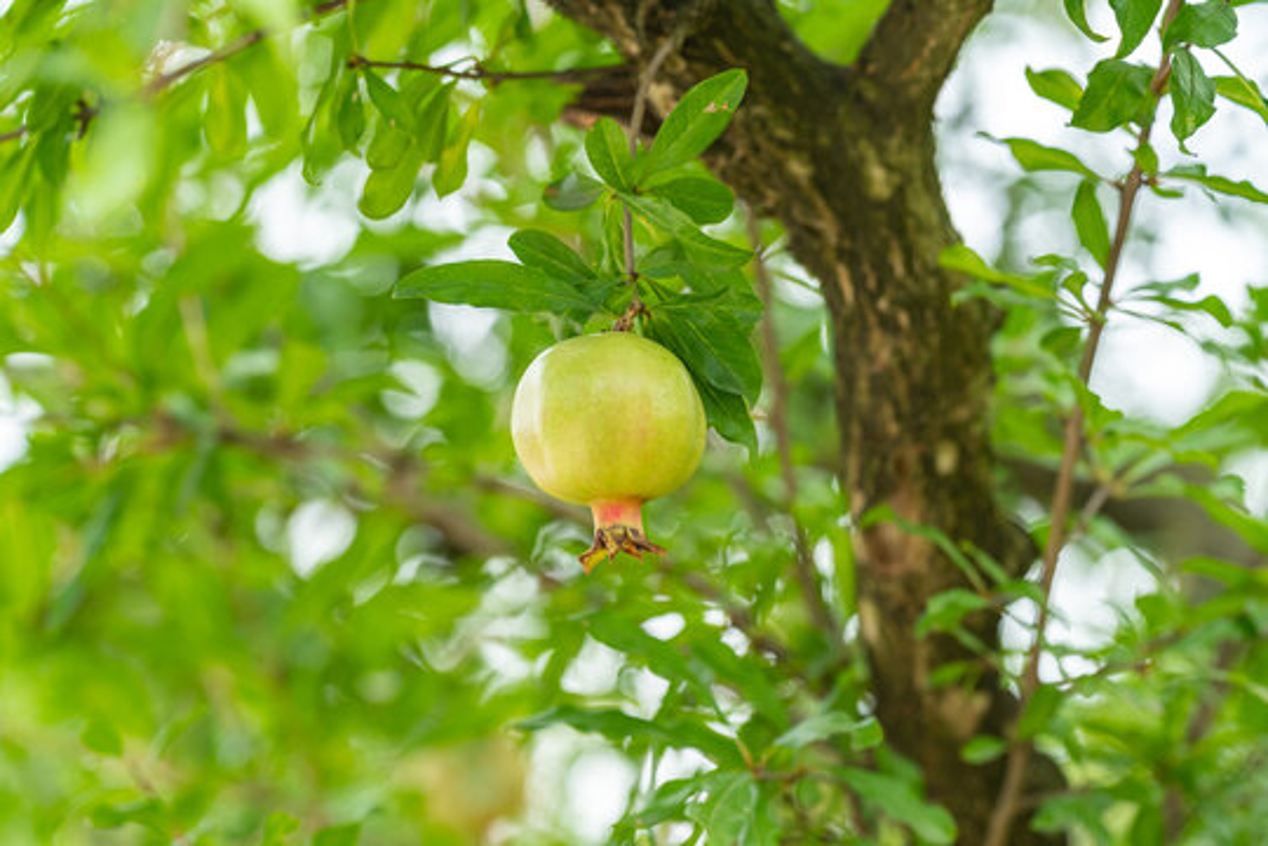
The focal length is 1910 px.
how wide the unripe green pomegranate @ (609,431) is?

72 millimeters.

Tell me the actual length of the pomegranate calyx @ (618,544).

29 millimeters.

